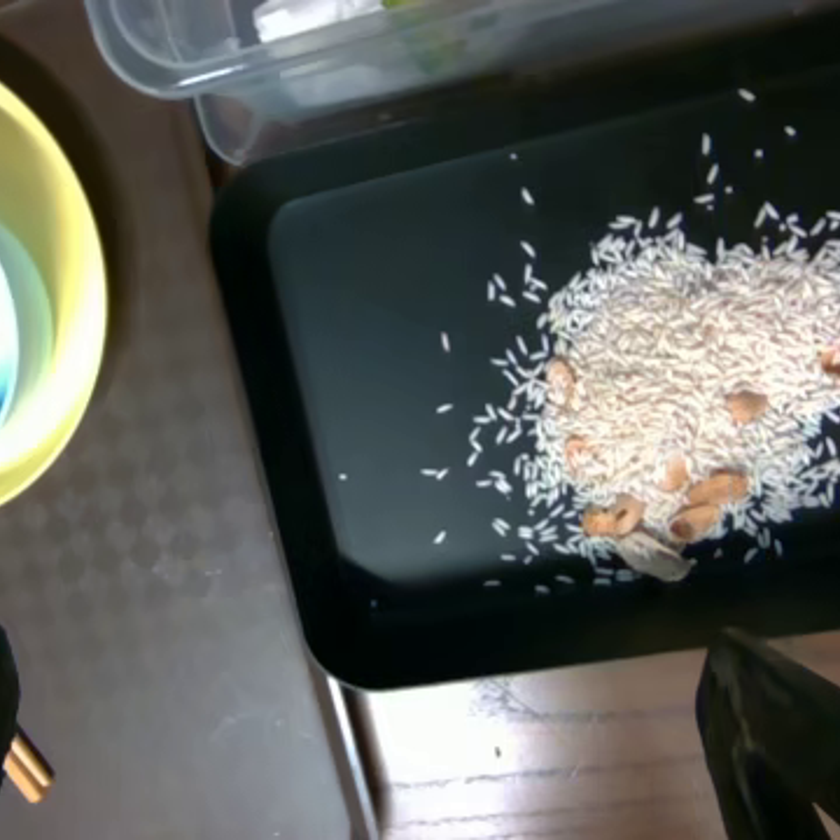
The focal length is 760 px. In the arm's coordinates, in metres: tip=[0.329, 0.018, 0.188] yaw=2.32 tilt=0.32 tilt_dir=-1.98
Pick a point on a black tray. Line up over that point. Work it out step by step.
Black tray: at (367, 229)
Where the gripper would land: (418, 439)
Gap right in the picture ≈ -0.020 m
Gap up in the picture ≈ 0.077 m
Picture right, in the arm's axes = (cos(yaw), sin(yaw)) = (cos(2.32), sin(2.32)) = (-0.681, 0.732)
Picture up, in the arm's axes = (-sin(yaw), cos(yaw)) = (-0.732, -0.681)
Move = gap right × picture right + gap up × picture up = -0.020 × (-0.681, 0.732) + 0.077 × (-0.732, -0.681) = (-0.043, -0.067) m
New position = tip + move = (0.329, 0.018) + (-0.043, -0.067) = (0.286, -0.049) m
Length of the move = √((-0.043)² + (-0.067)²) = 0.080 m
Lined up to begin with (within 0.02 m)? 0.080 ≥ 0.02, so no
